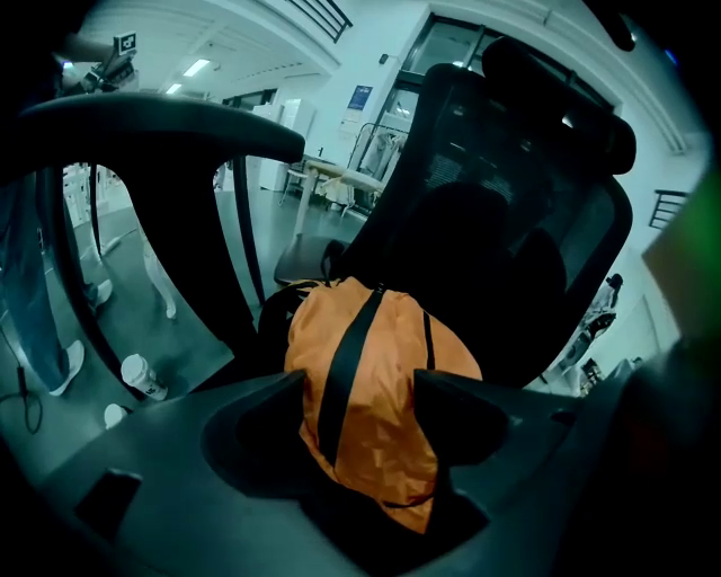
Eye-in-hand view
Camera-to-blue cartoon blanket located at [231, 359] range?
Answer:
not visible
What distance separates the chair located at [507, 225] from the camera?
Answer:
0.21 m
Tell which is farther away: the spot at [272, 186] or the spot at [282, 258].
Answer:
the spot at [272, 186]
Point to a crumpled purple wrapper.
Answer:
no crumpled purple wrapper visible
